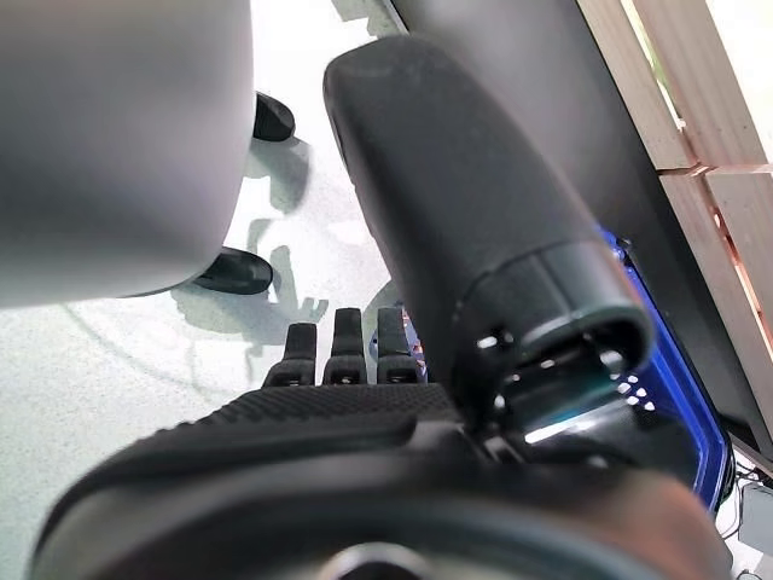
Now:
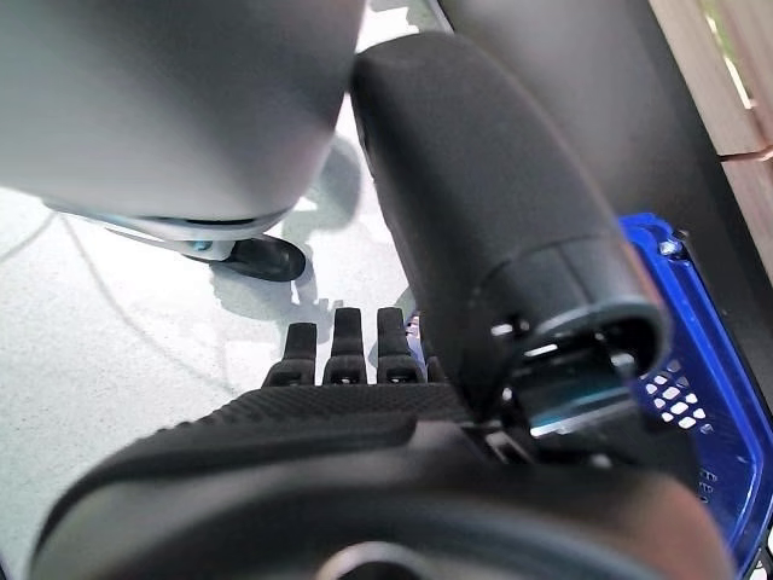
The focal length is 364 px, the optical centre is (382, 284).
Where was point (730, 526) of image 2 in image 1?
hidden
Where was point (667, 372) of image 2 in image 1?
hidden
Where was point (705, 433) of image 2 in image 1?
hidden
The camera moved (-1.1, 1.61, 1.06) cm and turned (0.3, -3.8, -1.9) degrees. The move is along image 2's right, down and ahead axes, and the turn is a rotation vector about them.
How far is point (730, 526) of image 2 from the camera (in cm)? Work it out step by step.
Same point in image 1: hidden, so can't triangulate
Depth ≈ 39.6 cm
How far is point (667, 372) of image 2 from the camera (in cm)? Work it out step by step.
Same point in image 1: hidden, so can't triangulate
Depth ≈ 43.9 cm
